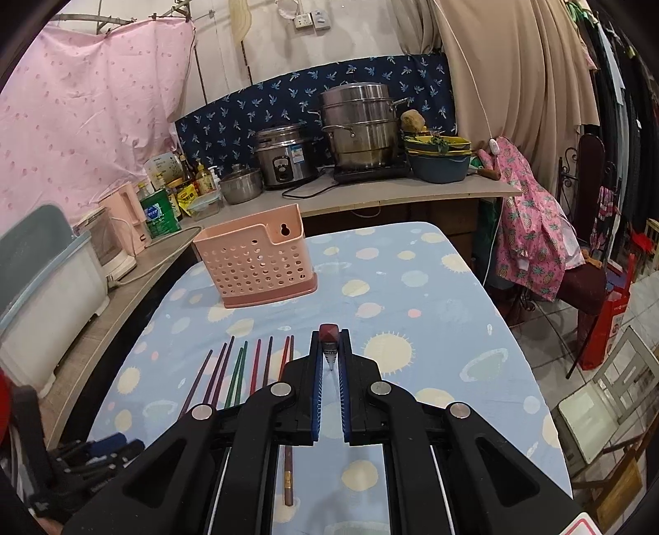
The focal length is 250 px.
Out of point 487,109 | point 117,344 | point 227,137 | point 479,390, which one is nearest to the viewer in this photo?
point 479,390

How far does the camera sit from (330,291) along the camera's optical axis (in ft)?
1.466

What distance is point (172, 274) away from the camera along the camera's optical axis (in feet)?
2.180

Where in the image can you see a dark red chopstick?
(329, 332)

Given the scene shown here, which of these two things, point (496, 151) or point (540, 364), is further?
point (540, 364)

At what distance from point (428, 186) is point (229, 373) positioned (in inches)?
30.27

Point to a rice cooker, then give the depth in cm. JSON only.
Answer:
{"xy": [283, 155], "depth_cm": 91.7}

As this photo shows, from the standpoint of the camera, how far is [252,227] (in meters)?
0.377

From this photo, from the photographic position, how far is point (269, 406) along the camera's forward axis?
2.53 inches

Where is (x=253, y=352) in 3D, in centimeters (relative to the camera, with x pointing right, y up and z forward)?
(-11.6, -11.4, 35.9)

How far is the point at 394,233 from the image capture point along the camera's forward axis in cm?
58.0

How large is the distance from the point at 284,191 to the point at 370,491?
39.63 inches

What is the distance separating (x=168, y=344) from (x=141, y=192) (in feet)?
3.010

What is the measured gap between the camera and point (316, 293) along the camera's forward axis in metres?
0.450

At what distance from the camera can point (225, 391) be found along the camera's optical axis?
12.07 inches

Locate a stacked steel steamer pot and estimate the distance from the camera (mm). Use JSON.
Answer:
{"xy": [359, 126], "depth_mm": 757}

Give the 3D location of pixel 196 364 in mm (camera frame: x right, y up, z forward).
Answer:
(-217, -143, 354)

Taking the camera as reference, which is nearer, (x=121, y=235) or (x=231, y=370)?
(x=231, y=370)

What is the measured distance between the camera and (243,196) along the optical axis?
971 millimetres

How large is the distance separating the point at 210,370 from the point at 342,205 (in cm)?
56.0
